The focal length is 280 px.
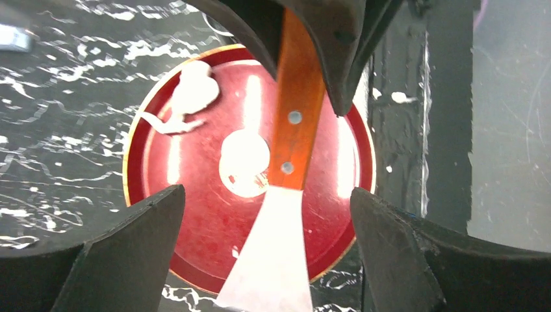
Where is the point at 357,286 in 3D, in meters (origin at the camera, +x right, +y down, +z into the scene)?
(0.104, 0.153, 0.334)

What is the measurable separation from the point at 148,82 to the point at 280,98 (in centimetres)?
30.5

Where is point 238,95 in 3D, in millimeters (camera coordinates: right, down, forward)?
(-42, -82, 363)

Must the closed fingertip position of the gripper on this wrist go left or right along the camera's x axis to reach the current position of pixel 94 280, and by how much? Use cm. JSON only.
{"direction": "left", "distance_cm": 4.4}

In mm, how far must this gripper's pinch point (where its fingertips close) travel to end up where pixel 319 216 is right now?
208

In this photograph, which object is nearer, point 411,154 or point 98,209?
point 411,154

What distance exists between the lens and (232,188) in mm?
353

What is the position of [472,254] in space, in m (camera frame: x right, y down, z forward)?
(0.045, 0.021, 0.061)

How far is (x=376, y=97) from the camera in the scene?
1.159 feet

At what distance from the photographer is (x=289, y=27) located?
0.125 metres

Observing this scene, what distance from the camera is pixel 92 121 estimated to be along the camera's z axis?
385mm

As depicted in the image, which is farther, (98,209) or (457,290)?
(98,209)

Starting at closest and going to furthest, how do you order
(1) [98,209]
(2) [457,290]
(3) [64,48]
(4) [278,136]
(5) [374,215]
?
1. (2) [457,290]
2. (5) [374,215]
3. (4) [278,136]
4. (1) [98,209]
5. (3) [64,48]

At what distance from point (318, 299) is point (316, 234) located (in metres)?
0.079

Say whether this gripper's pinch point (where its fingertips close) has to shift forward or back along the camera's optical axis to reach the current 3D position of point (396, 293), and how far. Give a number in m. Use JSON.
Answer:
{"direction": "back", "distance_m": 0.055}

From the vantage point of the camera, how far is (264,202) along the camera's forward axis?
6.92 inches

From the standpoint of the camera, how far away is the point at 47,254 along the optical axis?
0.059 m

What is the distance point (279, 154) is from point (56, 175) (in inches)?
14.88

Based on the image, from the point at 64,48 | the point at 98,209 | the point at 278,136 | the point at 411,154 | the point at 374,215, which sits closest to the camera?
the point at 374,215

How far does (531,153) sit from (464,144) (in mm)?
75

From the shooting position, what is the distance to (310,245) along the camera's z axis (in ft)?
1.114

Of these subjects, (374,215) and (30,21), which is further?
(30,21)

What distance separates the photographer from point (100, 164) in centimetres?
37.8

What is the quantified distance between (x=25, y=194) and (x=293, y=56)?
44.5 cm

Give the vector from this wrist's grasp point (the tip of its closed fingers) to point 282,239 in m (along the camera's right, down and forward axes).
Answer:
(0.010, 0.036, 0.037)

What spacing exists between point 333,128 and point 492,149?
190mm

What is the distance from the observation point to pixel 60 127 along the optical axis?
389 mm
